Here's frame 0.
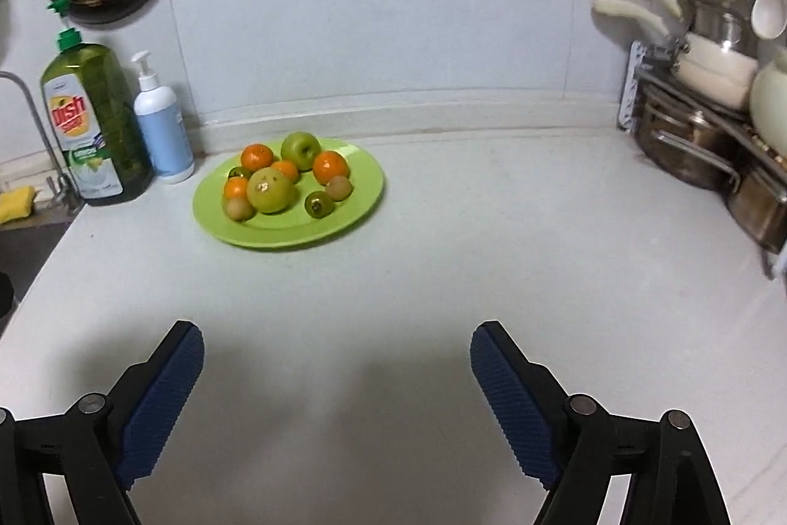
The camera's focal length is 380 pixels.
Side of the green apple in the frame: left.
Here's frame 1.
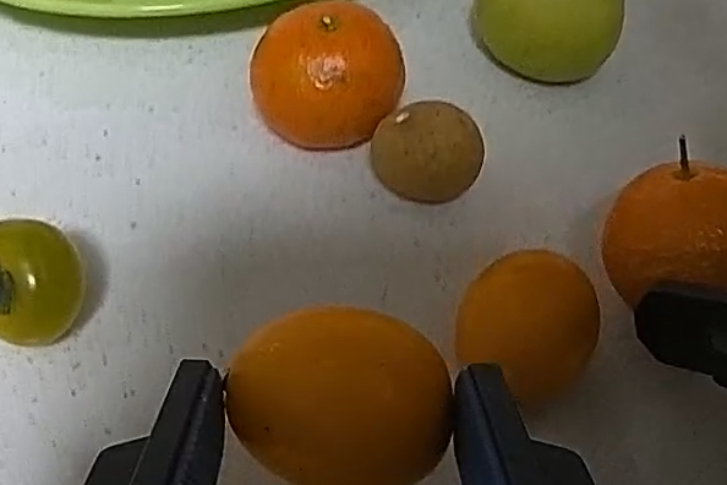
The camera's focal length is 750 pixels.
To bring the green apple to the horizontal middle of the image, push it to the left.
